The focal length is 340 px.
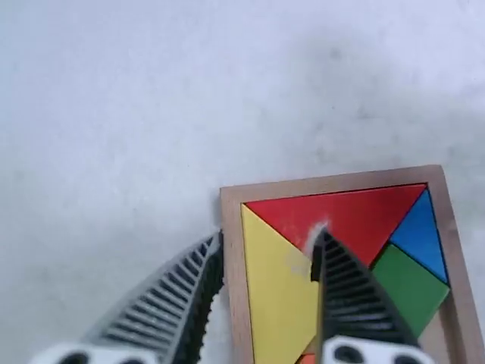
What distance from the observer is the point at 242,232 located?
6.82 inches

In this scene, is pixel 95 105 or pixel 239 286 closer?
pixel 239 286

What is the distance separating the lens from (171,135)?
0.637ft

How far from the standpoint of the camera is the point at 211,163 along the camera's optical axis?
0.623 ft

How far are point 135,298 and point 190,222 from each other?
9.1 centimetres

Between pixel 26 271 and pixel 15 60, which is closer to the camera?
pixel 26 271

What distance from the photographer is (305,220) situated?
17.3cm

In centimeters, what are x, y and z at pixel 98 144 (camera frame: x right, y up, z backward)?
(-8.2, 2.1, -19.4)

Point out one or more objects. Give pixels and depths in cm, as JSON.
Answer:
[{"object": "light blue triangle", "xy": [421, 232], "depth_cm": 17.1}, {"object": "yellow triangle", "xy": [277, 295], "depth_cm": 16.6}, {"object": "red triangle", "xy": [341, 216], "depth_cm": 17.3}]

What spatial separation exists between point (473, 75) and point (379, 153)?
2.96 inches

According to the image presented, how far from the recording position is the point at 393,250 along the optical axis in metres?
0.17

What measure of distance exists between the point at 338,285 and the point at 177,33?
175 mm

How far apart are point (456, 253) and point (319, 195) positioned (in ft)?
0.23

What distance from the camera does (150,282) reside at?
9.8 centimetres

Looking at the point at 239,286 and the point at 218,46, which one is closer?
the point at 239,286

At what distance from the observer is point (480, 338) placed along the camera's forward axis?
0.528 ft

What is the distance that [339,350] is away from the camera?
0.249ft

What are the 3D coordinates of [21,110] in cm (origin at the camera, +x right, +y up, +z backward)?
(-12.8, 4.1, -19.9)
